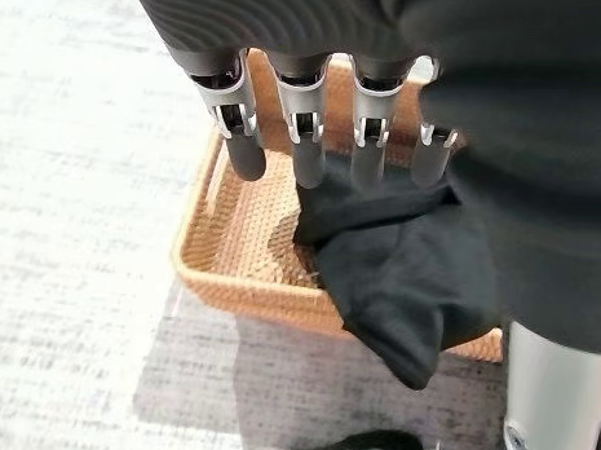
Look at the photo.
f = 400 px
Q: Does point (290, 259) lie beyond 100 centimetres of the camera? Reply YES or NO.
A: NO.
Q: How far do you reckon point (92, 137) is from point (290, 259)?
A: About 42.1 centimetres.
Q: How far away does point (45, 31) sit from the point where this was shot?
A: About 79.2 centimetres.
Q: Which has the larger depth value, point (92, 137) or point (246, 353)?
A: Point (92, 137).
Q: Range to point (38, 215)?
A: About 64.0 centimetres.
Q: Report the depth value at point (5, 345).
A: About 55.6 centimetres.
